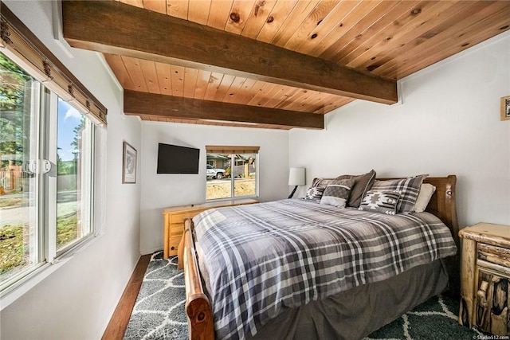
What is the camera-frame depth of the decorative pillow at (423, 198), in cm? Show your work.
Edges: (429, 183), (420, 212)
True span across the view: about 31.2 cm
Apparent span = sqrt((429 - 420)^2 + (212 - 183)^2) = 30 px
Focal length: about 190 px
Depth = focal length * true span / apparent span = 190 * 31.2 / 30 = 197.6 cm
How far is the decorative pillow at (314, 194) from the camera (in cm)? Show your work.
Edges: (317, 186), (311, 201)
True span across the view: about 24.3 cm
Apparent span = sqrt((317 - 311)^2 + (201 - 186)^2) = 16 px
Depth = focal length * true span / apparent span = 190 * 24.3 / 16 = 288.6 cm
